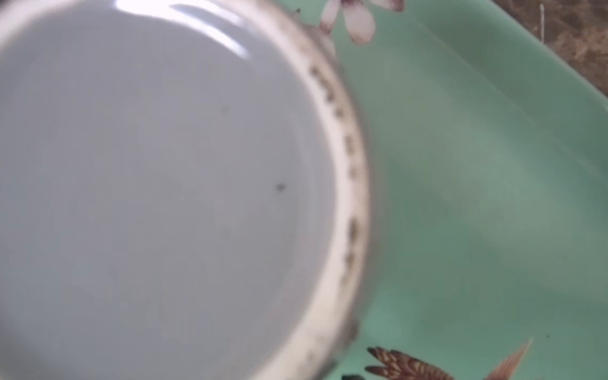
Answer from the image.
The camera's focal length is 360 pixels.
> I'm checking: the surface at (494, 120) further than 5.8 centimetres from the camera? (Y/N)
Y
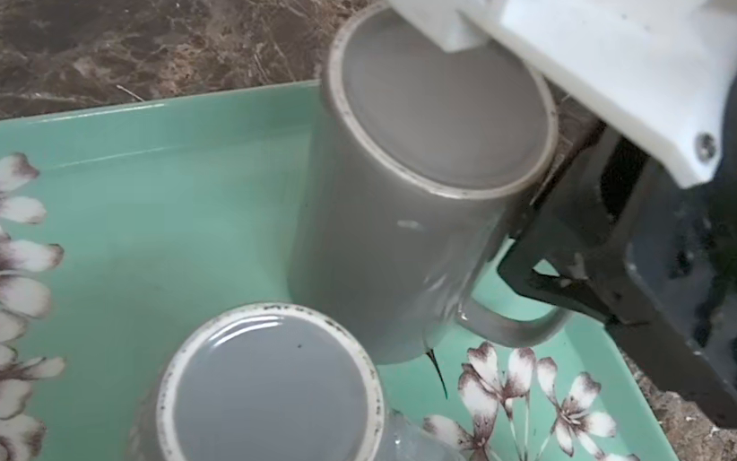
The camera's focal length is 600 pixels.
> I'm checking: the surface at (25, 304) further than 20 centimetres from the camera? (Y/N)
Y
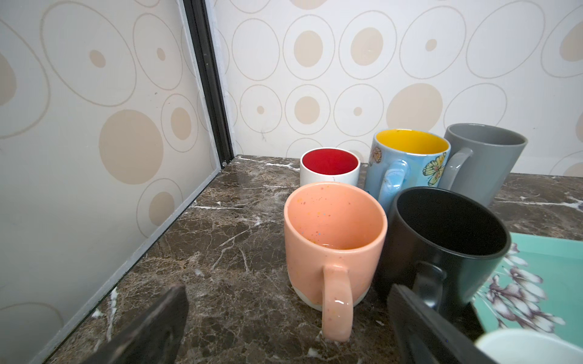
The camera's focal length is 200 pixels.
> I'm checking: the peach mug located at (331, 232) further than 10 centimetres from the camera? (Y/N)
Y
